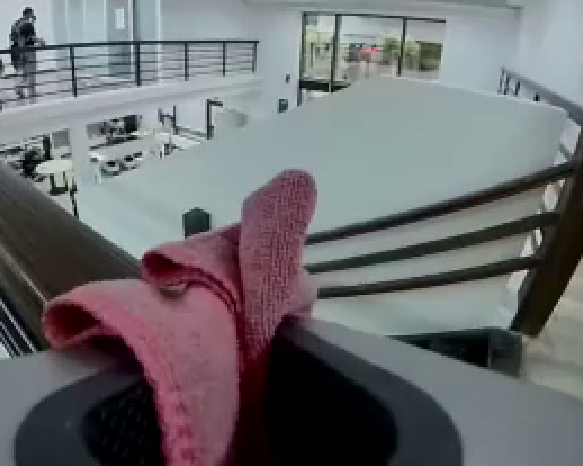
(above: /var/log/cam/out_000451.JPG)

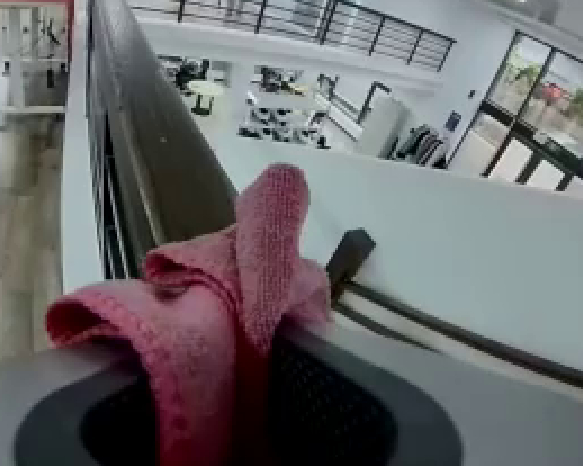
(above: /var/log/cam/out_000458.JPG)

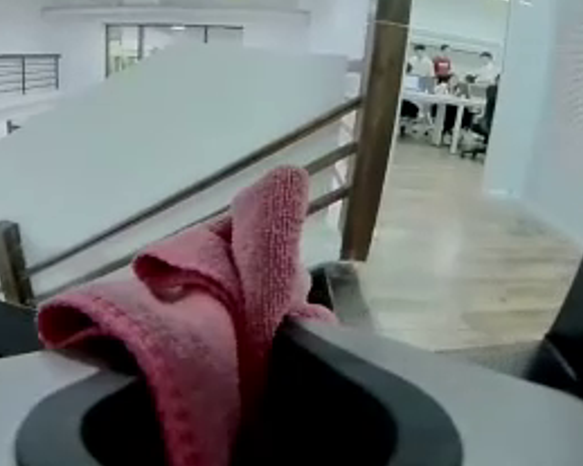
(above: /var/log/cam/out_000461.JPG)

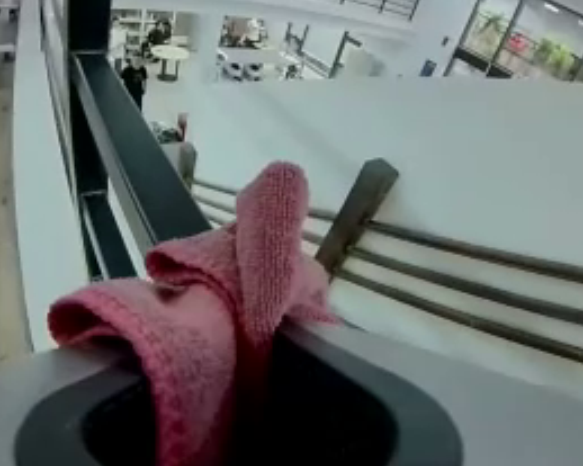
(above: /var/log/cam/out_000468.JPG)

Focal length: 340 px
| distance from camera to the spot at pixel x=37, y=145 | 0.8 metres |
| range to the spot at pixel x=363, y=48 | 7.0 metres |
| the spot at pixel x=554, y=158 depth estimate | 1.0 metres |
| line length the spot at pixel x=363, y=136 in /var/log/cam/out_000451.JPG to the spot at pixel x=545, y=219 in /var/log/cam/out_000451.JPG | 0.8 metres |
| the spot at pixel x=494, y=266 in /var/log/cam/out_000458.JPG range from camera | 1.3 metres |
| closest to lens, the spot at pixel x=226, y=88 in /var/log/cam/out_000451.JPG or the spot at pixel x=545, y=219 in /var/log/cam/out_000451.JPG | The spot at pixel x=545, y=219 in /var/log/cam/out_000451.JPG |
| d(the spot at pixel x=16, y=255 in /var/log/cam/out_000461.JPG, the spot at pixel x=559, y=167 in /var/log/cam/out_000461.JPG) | 3.5 metres |
